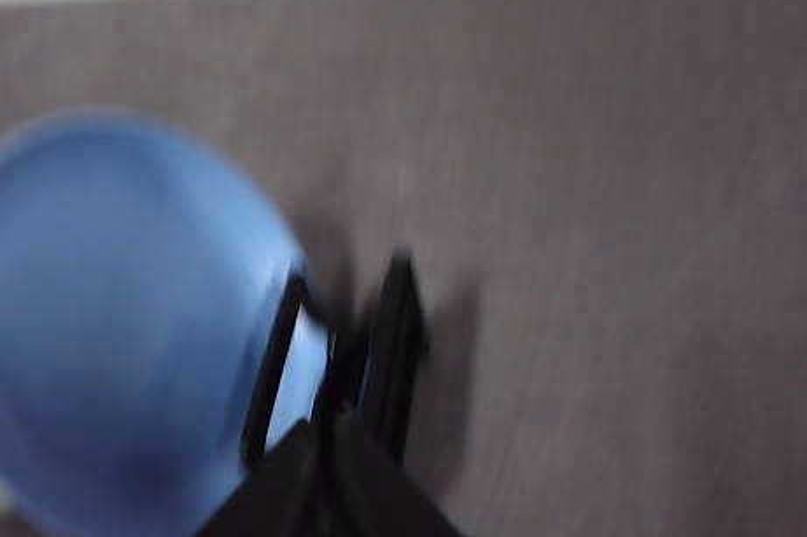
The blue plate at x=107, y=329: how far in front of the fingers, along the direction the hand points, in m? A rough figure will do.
0.22

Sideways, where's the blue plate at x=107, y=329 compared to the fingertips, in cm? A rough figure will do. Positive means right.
-10

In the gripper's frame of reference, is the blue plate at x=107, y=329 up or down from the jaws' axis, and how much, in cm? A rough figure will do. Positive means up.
-9

